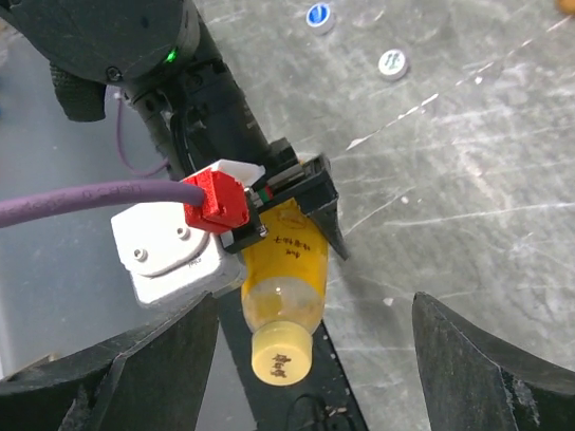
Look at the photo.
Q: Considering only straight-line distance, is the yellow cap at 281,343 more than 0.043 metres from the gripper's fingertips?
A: Yep.
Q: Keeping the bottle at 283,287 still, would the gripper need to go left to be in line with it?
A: Yep.
